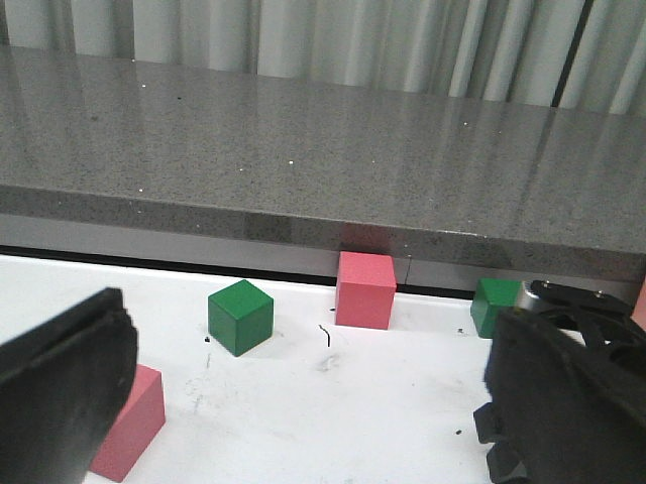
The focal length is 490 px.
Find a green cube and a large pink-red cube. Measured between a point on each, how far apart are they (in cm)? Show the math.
Green cube: at (240, 310), depth ≈ 47.8 cm
Large pink-red cube: at (366, 284), depth ≈ 51.7 cm
Gap across the image ≈ 12.7 cm
Depth gap = 51.7 − 47.8 = 3.9 cm
Total distance = √(gap across the image² + depth gap²) = √(12.7² + 3.9²) = 13.3 cm
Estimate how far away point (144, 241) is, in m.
0.594
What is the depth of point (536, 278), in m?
0.590
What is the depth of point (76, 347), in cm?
7.7
